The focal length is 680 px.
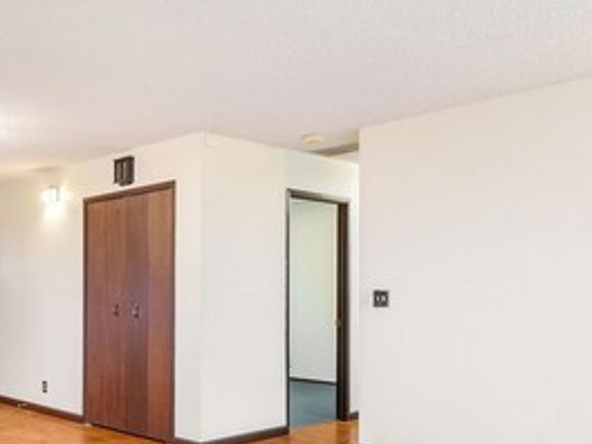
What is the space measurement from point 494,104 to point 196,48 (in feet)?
7.08

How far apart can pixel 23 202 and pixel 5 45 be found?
13.6ft

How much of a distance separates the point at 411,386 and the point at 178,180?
7.75 ft

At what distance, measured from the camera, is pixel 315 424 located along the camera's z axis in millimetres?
6265

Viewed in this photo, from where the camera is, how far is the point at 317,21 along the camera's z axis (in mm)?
3251

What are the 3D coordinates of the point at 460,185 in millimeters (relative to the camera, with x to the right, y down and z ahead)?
(1069, -228, 4835)

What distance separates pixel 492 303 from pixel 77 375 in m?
3.83

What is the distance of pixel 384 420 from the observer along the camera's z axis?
503 cm

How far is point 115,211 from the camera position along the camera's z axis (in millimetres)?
5982

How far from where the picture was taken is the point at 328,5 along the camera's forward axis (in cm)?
308

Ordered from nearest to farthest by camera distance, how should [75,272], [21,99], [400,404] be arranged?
[21,99] → [400,404] → [75,272]

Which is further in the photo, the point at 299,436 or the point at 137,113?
the point at 299,436

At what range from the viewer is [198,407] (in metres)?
5.12

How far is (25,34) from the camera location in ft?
10.4

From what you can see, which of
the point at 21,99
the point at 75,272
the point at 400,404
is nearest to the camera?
the point at 21,99

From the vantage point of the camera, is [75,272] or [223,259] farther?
[75,272]

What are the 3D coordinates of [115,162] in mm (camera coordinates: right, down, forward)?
(-1615, -521, 5966)

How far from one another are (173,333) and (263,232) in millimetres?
1148

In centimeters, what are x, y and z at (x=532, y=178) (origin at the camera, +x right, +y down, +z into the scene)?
(143, -25, 455)

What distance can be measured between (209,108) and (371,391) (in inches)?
92.9

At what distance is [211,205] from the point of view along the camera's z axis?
210 inches

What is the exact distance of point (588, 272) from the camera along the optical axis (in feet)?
14.1

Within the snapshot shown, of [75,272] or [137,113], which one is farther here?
[75,272]
